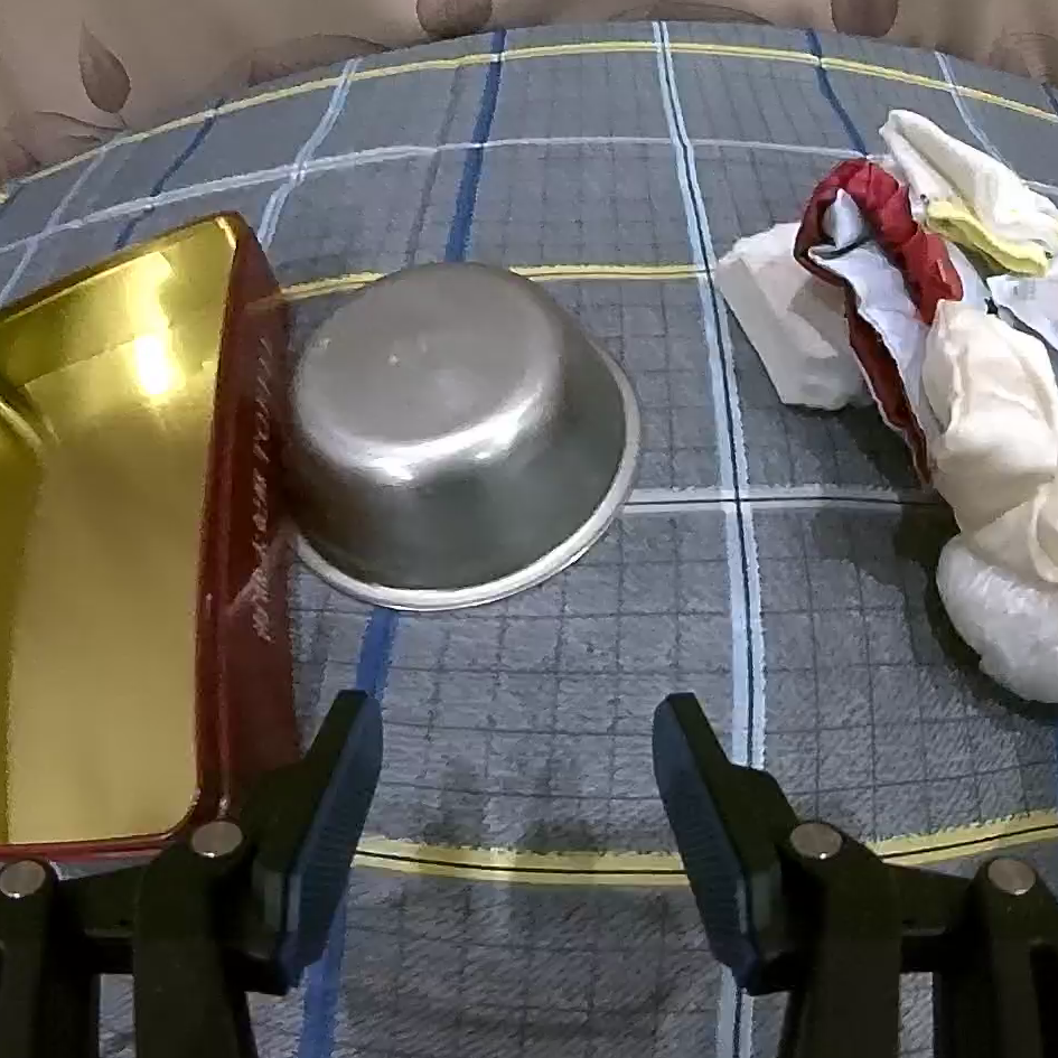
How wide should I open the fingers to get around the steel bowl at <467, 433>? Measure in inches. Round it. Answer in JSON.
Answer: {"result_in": 4}
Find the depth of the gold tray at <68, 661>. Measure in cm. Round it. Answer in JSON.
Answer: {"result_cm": 20}
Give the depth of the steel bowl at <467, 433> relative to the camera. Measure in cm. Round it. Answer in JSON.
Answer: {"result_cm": 18}
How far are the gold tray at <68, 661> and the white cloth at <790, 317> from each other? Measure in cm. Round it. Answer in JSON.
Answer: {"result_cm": 28}
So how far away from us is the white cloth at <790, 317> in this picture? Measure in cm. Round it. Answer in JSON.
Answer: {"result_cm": 21}
